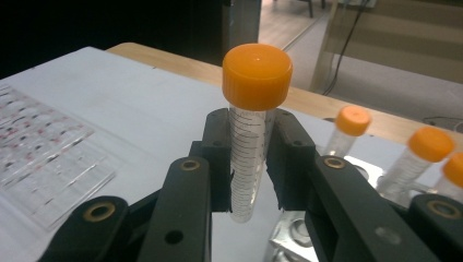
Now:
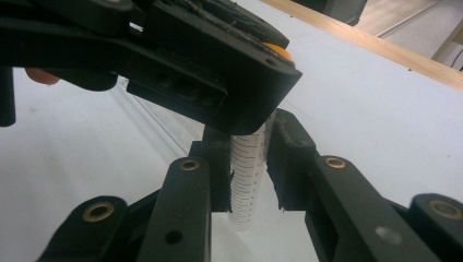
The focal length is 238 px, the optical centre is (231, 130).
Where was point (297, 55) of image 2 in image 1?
[154, 102]
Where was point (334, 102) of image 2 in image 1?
[178, 137]
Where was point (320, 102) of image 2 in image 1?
[166, 140]
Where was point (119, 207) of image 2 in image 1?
on the gripper
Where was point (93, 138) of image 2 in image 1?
out of view
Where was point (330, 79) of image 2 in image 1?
[178, 118]
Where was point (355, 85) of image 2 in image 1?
[198, 119]
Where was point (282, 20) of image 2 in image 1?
[145, 73]
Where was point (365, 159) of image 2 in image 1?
hidden
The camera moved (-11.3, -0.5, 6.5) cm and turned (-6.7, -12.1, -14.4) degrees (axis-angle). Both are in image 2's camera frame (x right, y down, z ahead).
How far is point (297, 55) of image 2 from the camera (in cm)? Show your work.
Match in image 1: (154, 102)
Lens distortion: small
Corrected for the turn = (154, 102) rotated by (6.7, 12.1, 14.4) degrees = (218, 63)
Disparity in x = 218 - 297 = -79 px
Pixels from centre = 218 - 231 = -13 px
Depth = (focal length * move right - pixels from centre * move ahead) / disparity = (238 * (-11.3) - (-13) * 6.5) / (-79) = (-2689.4 - (-84.5)) / (-79) = -2604.9 / (-79) = 33.0 cm
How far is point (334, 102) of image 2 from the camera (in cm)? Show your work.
Match in image 1: (178, 137)
Lens distortion: small
Corrected for the turn = (178, 137) rotated by (6.7, 12.1, 14.4) degrees = (232, 103)
Disparity in x = 232 - 334 = -102 px
Pixels from centre = 232 - 231 = 1 px
Depth = (focal length * move right - pixels from centre * move ahead) / disparity = (238 * (-11.3) - 1 * 6.5) / (-102) = (-2689.4 - 6.5) / (-102) = -2695.9 / (-102) = 26.4 cm
